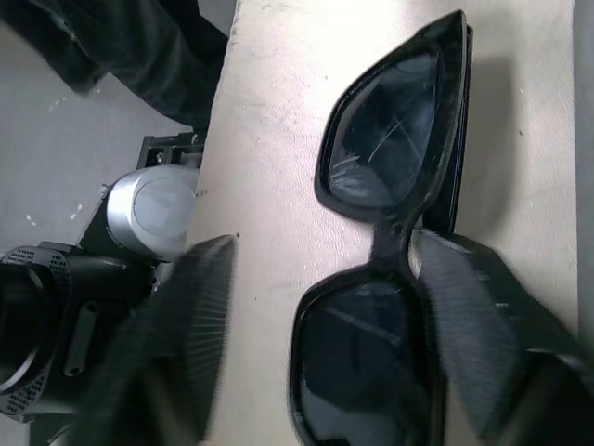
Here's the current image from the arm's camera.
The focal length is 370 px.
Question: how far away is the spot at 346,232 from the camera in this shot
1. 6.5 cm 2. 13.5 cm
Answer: 2.

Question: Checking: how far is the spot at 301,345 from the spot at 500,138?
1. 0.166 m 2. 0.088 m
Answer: 2.

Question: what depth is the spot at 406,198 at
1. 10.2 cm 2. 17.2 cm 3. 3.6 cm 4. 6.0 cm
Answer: 1.

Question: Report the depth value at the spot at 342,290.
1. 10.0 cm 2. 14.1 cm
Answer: 1.

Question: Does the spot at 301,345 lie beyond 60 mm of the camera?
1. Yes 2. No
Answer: 1.

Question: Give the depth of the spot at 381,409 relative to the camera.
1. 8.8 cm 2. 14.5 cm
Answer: 1.

